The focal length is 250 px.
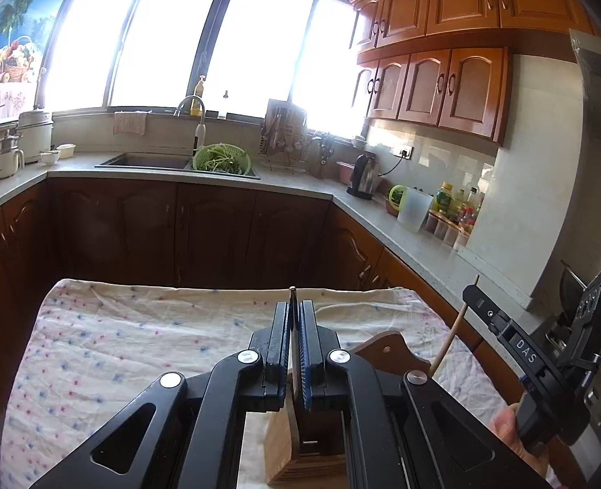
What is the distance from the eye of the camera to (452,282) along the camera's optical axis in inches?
23.63

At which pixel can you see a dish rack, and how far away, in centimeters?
(283, 136), 133.7 centimeters

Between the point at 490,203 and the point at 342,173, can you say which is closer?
the point at 490,203

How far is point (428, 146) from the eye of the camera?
1264 millimetres

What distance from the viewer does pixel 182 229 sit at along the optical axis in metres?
1.037

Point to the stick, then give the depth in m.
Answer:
(452, 336), 0.193 m

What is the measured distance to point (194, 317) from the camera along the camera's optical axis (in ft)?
1.176

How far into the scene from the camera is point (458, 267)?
718 mm

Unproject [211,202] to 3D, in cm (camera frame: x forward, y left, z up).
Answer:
(102.5, 38.0, 18.2)

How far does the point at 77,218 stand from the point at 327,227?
122.8 centimetres

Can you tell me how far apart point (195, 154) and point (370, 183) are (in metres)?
0.962

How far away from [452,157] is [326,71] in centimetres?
111.4

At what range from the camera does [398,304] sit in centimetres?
52.3

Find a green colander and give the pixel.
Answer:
[221,159]

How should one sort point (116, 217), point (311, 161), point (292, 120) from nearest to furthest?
point (116, 217), point (292, 120), point (311, 161)

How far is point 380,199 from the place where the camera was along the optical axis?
1391 millimetres

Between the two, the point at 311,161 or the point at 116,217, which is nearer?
the point at 116,217

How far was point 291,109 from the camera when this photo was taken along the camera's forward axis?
4.274 ft

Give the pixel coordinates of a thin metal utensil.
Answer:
[292, 293]

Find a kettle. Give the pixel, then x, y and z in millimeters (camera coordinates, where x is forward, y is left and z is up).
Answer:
[362, 177], at (1250, -325, 348)

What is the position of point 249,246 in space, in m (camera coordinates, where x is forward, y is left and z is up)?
(1.179, 0.241, -0.010)

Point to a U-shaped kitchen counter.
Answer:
(295, 181)

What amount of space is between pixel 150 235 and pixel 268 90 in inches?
48.26
